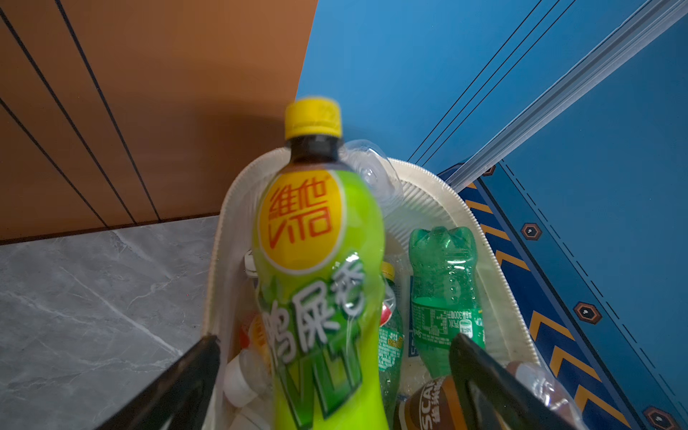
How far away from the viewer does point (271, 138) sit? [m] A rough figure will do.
0.37 meters
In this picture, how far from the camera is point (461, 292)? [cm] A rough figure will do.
21 centimeters
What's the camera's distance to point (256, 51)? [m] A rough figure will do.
0.26 meters
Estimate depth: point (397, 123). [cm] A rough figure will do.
45 centimeters
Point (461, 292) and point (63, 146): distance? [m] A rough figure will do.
0.44 meters
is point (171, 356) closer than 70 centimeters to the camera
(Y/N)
Y
